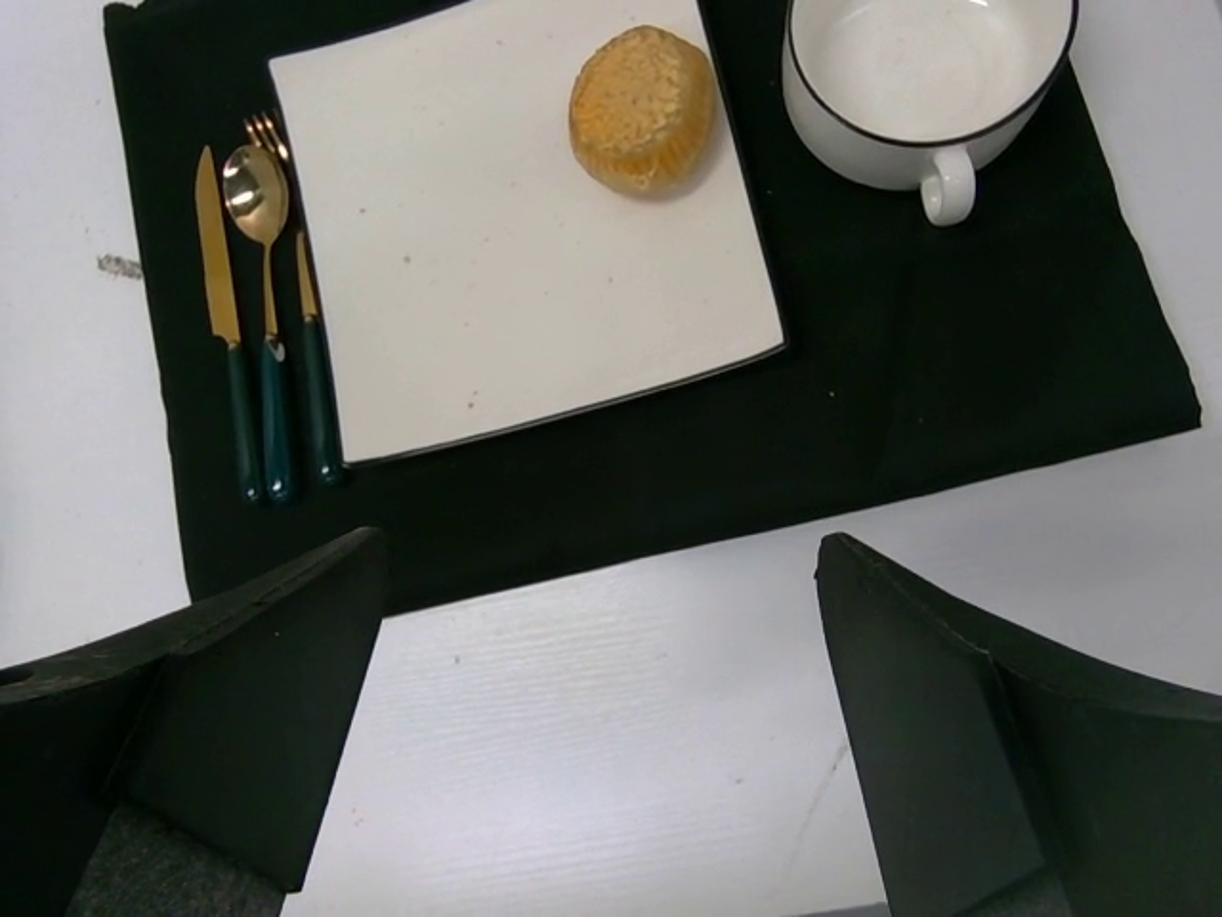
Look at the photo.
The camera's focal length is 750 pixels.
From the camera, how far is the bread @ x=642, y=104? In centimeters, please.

30.7 cm

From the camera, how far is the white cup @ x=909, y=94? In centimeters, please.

32.5 cm

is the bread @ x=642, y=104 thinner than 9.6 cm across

yes

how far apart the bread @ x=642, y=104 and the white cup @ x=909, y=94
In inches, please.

4.7 in

